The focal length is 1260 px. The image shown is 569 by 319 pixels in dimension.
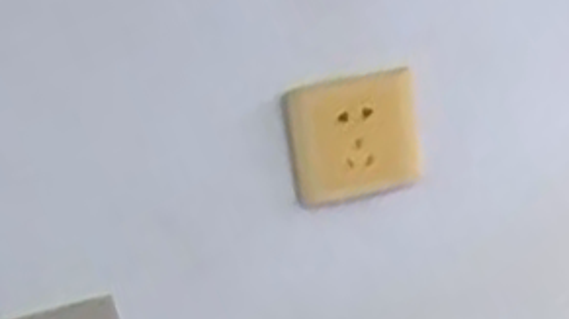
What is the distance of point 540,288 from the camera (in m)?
0.848

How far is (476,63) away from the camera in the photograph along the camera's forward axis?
0.832 m

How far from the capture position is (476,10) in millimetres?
835

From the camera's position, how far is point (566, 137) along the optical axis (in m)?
0.847

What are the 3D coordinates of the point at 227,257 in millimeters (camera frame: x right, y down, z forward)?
(-39, 68, 878)

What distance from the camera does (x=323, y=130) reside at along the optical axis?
82.6 cm

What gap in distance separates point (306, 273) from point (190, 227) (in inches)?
3.36

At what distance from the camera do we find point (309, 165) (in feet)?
2.722

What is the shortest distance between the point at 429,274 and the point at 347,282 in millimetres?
55

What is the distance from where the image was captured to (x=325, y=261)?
0.842 meters

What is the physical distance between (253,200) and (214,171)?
2.56 inches

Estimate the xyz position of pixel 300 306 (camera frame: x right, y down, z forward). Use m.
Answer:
(0.010, 0.097, 0.834)

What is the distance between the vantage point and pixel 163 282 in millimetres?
859

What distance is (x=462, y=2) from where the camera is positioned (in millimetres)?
834

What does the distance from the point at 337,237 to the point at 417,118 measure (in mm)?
97

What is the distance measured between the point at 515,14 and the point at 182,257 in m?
0.277

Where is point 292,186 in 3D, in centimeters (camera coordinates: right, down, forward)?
(0.5, 1.9, 85.9)

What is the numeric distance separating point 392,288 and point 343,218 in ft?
0.191
